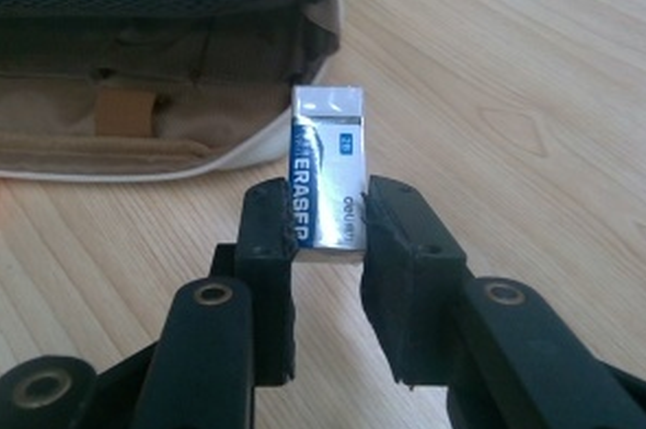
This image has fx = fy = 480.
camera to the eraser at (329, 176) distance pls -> 95 millimeters
